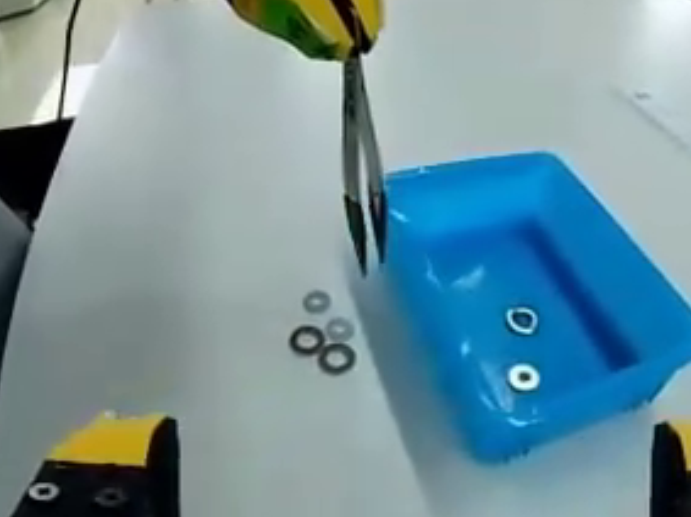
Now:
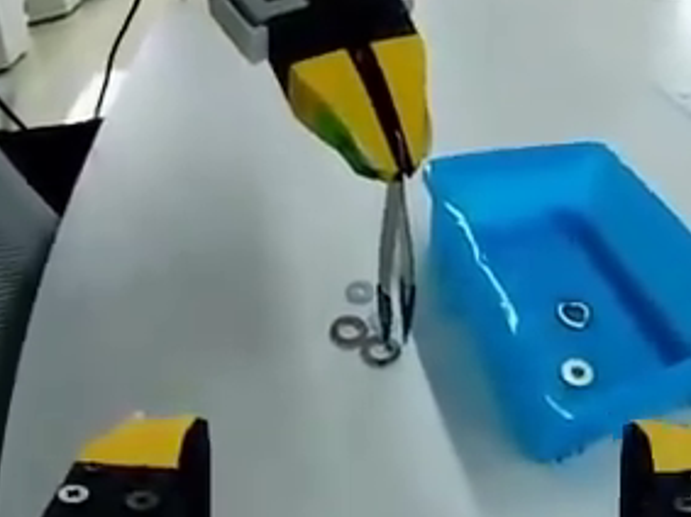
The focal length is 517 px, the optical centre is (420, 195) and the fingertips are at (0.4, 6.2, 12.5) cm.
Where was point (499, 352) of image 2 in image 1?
[449, 358]
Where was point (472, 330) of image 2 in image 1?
[423, 337]
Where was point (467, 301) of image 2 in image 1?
[419, 308]
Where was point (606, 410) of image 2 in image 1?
[552, 414]
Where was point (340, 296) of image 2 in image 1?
[298, 306]
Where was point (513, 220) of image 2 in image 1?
[467, 229]
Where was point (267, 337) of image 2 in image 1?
[229, 347]
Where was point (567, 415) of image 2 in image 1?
[513, 420]
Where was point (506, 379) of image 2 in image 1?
[456, 385]
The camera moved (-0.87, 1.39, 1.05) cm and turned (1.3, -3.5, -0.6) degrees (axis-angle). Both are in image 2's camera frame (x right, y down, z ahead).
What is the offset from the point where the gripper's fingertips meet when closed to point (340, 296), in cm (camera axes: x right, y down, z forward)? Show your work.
In image 1: (298, 306)
Lens distortion: too large to triangulate
Depth by eye ≈ 27.3 cm
Right of the camera ≈ -4.3 cm
Down from the camera ≈ 5.5 cm
Offset = (right, down, depth) − fingertips = (-4.3, 5.5, 27.3) − (0.4, 6.2, 12.5) = (-4.7, -0.7, 14.8) cm
Would closing now pinch that exact spot? no
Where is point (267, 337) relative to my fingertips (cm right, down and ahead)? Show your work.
In image 1: (229, 347)
Lens distortion: too large to triangulate
Depth by eye ≈ 24.6 cm
Right of the camera ≈ -7.7 cm
Down from the camera ≈ 7.2 cm
Offset = (right, down, depth) − fingertips = (-7.7, 7.2, 24.6) − (0.4, 6.2, 12.5) = (-8.1, 1.0, 12.1) cm
Would closing now pinch that exact spot? no
